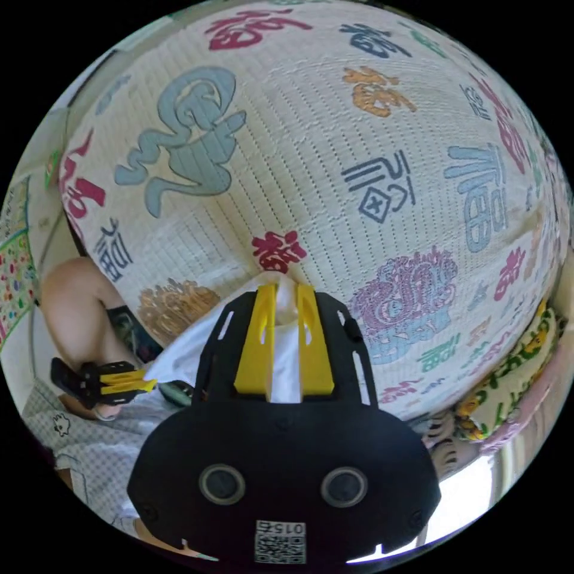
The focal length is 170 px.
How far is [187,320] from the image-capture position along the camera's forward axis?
23.1cm

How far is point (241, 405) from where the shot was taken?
4.8 centimetres
